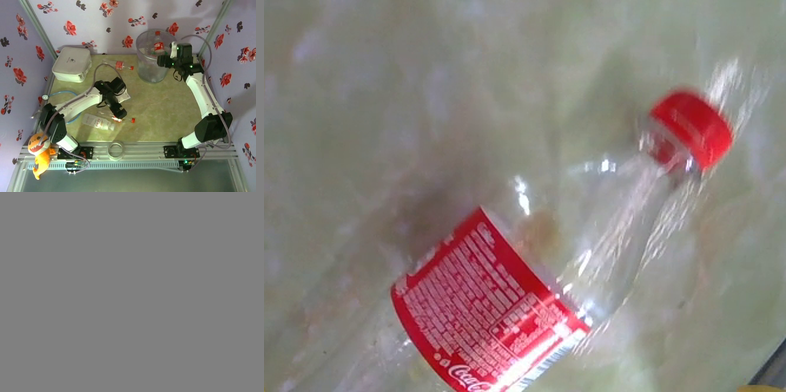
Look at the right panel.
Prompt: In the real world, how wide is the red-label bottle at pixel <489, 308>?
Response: Around 5.5 cm

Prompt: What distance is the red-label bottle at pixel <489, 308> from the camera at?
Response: Around 14.7 cm

